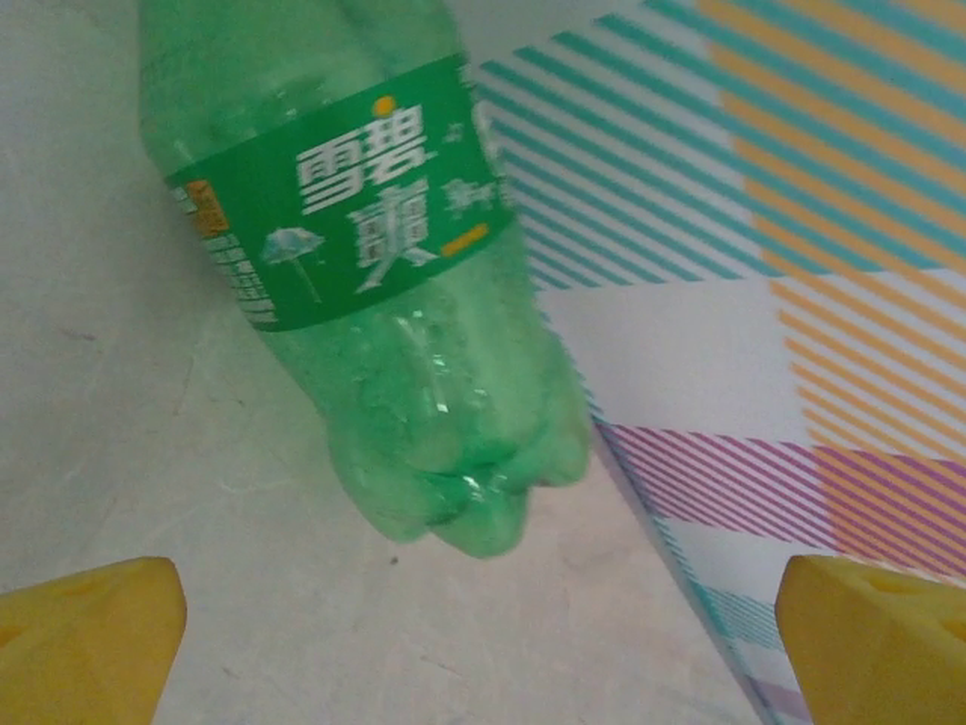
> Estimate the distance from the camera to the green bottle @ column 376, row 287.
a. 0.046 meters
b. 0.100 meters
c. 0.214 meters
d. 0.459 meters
b. 0.100 meters
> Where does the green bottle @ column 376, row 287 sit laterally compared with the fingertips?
Left by 0.017 meters
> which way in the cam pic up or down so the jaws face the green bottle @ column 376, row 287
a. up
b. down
a. up
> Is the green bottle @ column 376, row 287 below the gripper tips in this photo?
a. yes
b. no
b. no
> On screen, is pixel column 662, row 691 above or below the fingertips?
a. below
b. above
a. below
